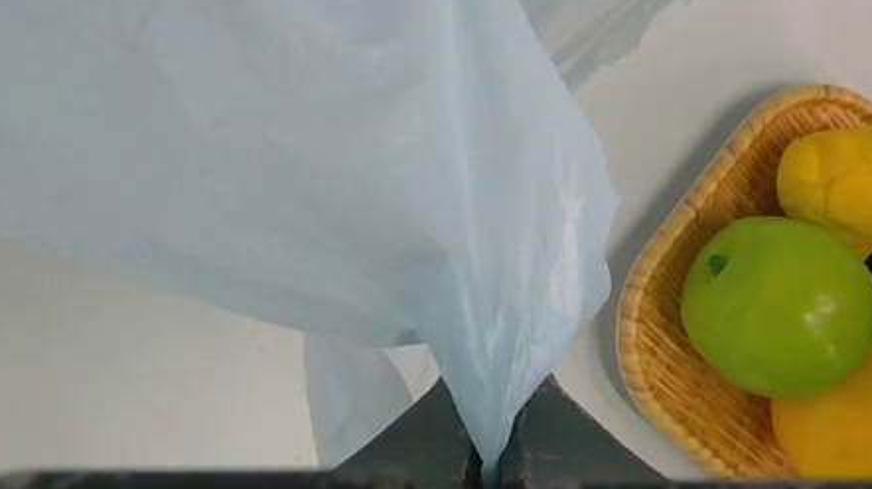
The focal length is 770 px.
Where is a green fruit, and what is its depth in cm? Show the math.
Location: (782, 310)
Endpoints: (713, 239), (847, 373)
Apparent size = √((847 - 713)² + (373 - 239)²) = 190 px
True size ≈ 7.9 cm
Distance from the camera = focal length × true size / apparent size = 770 × 7.9 / 190 = 32.0 cm
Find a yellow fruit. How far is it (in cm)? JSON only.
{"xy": [851, 430], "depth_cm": 34.2}
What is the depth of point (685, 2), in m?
0.374
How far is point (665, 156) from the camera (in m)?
0.378
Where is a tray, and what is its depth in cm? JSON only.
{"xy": [721, 424], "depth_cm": 37.3}
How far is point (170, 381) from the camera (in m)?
0.313
